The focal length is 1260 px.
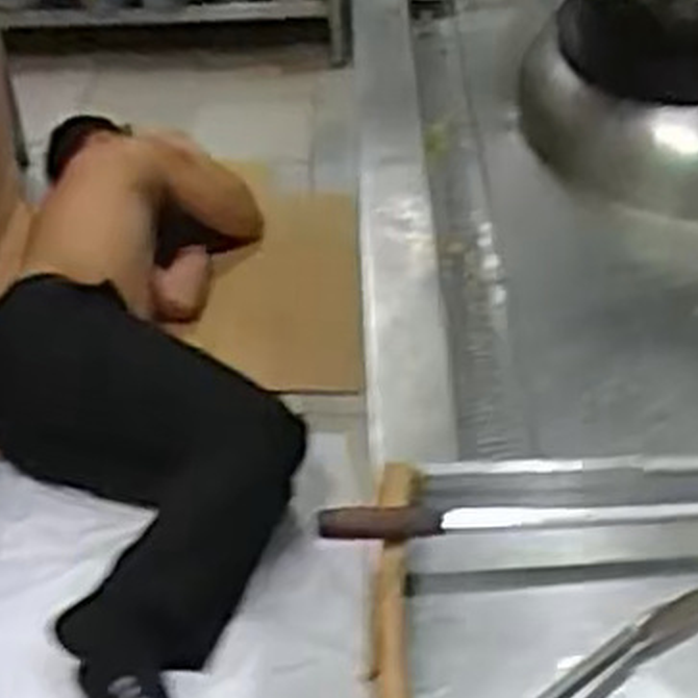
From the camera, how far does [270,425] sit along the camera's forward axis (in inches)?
80.39

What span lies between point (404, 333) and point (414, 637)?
343mm

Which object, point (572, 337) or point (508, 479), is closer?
point (508, 479)

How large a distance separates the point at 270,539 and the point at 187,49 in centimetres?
127.5

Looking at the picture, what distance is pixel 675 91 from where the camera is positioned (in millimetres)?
1454

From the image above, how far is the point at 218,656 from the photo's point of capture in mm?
1786

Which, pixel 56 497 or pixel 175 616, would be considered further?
pixel 56 497

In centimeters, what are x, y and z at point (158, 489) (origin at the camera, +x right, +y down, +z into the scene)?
(-31.5, 23.3, 209.0)

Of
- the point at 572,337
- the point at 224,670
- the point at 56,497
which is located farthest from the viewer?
the point at 56,497

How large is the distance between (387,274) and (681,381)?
1.146 ft

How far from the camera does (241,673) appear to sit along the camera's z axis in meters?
1.778

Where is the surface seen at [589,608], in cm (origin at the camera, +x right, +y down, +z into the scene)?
(17.6, 19.0, 91.4)

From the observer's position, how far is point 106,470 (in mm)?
2101

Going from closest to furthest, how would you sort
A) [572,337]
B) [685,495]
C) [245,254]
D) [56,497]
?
[685,495]
[572,337]
[56,497]
[245,254]

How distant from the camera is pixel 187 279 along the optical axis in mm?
2373

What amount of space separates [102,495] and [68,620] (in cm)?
34.8

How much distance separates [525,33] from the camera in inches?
76.91

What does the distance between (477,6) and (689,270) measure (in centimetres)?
65.1

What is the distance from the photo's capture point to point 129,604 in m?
1.822

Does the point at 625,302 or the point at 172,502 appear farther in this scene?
the point at 172,502

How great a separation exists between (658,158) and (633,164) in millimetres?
30

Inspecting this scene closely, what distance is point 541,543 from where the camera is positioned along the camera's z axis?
93.7cm

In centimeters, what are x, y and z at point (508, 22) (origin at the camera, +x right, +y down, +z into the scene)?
(23.4, -47.8, 186.9)
